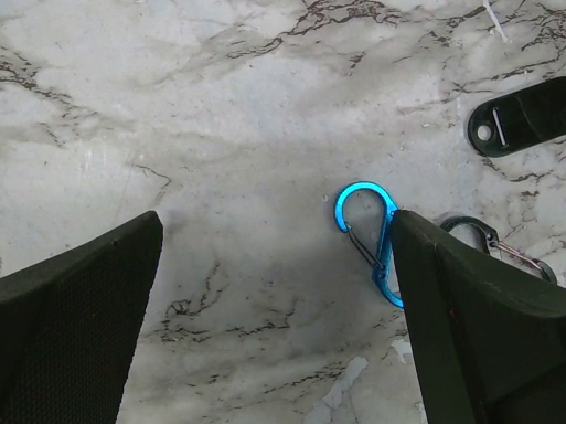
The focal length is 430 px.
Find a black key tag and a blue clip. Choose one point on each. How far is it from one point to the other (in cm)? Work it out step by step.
Black key tag: at (522, 119), depth ≈ 16.4 cm
Blue clip: at (380, 261), depth ≈ 16.3 cm
Difference across the image ≈ 7.6 cm
Depth difference = 16.4 - 16.3 = 0.1 cm
Distance = √(difference across the image² + depth difference²) = √(7.6² + 0.1²) = 7.6 cm
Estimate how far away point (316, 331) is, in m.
0.16
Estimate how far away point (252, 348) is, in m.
0.16
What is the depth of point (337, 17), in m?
0.16
